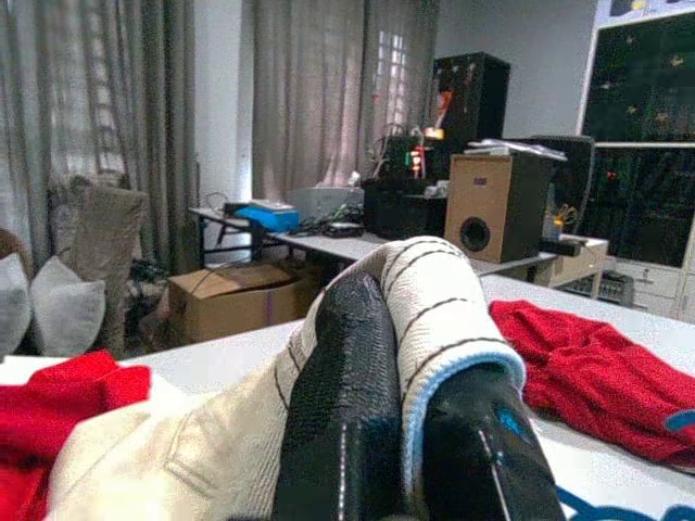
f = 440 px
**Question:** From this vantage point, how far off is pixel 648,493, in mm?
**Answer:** 409 mm

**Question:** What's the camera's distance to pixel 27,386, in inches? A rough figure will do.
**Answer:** 15 in

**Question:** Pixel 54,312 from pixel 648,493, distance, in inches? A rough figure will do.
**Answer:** 48 in

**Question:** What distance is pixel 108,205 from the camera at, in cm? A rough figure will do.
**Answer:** 120 cm

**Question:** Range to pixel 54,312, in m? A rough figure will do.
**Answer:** 1.08 m

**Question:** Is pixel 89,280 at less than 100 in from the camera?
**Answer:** yes

